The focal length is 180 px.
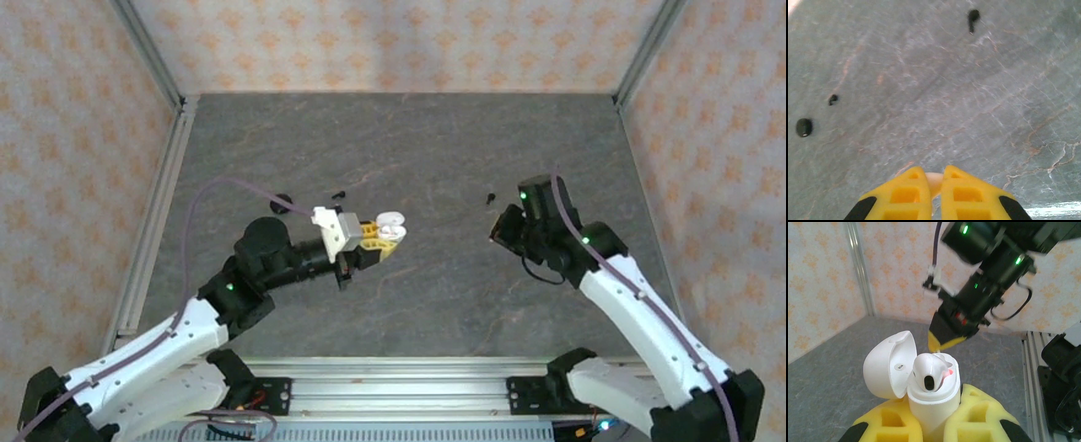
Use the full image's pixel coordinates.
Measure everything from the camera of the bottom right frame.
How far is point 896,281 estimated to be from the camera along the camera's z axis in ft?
2.619

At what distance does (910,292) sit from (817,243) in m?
0.377

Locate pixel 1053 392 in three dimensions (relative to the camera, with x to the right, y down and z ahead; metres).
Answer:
(0.273, 0.134, 0.401)

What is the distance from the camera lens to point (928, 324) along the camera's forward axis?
2.550 ft

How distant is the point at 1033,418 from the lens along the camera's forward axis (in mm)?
385

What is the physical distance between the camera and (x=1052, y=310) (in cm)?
63.1

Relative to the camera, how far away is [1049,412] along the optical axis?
0.384 meters

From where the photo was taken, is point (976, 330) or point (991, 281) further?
point (976, 330)

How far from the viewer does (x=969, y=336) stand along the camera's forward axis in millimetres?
309

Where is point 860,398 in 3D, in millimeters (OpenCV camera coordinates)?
(-179, 165, 446)

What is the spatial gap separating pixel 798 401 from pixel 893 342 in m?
0.519

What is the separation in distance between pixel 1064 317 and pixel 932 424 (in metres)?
0.734

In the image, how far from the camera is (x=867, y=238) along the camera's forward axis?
0.744 metres

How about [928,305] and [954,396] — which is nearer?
[954,396]

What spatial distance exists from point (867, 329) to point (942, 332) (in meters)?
0.553

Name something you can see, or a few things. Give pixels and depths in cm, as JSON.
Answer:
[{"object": "open charging case", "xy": [933, 403], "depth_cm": 6.2}]

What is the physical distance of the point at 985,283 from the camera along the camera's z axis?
258 millimetres
